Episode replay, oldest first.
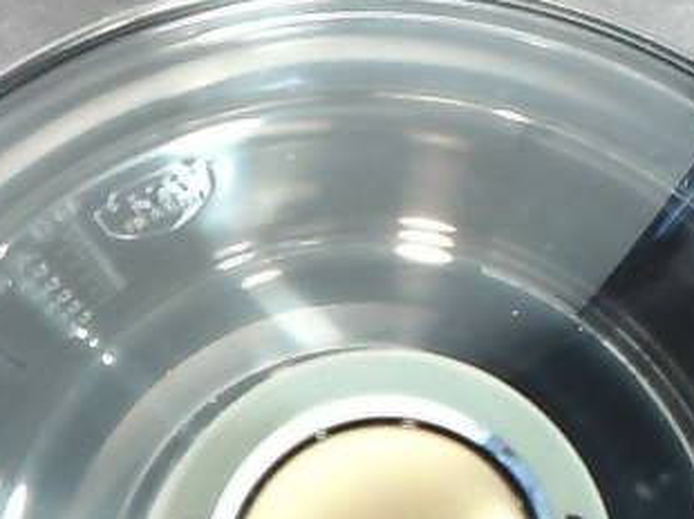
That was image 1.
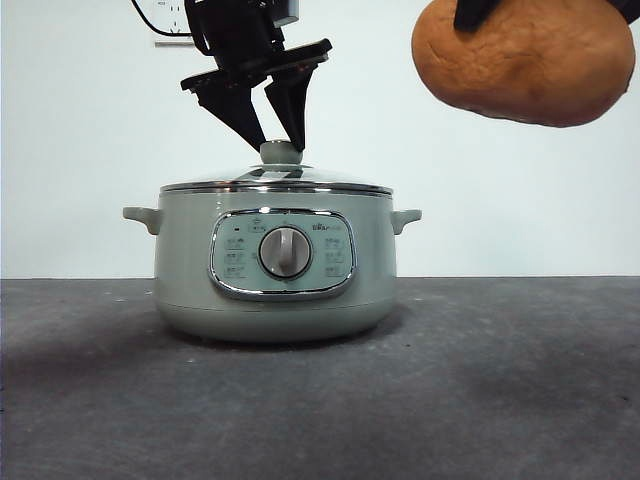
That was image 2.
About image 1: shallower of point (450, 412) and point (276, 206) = point (450, 412)
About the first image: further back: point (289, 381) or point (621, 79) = point (621, 79)
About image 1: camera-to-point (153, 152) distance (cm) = 19
